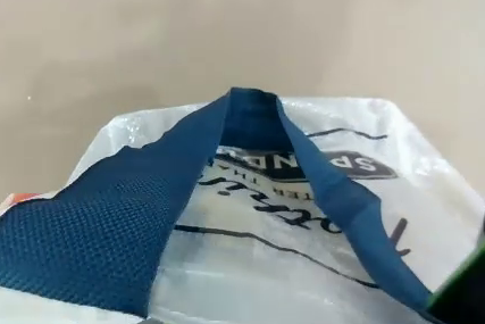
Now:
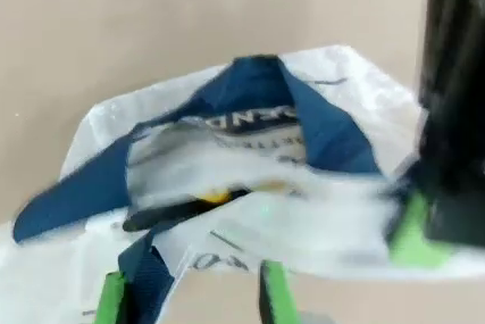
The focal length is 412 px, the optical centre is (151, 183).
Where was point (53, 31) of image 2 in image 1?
[91, 18]
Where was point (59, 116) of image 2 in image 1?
[77, 112]
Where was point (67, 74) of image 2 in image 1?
[96, 69]
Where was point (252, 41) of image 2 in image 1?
[301, 80]
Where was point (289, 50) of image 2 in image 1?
[335, 98]
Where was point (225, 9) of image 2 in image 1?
[281, 39]
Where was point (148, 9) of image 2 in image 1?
[200, 19]
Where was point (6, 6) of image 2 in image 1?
out of view
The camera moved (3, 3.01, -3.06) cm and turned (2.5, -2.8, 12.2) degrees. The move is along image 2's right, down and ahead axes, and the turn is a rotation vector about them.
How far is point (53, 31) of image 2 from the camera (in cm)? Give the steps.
In image 1: (91, 18)
Lens distortion: too large to triangulate
Depth by eye ≈ 34.4 cm
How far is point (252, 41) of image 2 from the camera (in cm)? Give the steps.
In image 1: (301, 80)
Lens distortion: too large to triangulate
Depth by eye ≈ 35.1 cm
